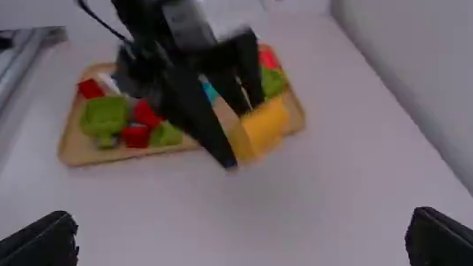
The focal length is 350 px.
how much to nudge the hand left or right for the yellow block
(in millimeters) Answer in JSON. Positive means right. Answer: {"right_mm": 10}
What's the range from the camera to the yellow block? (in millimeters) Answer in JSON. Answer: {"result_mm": 210}
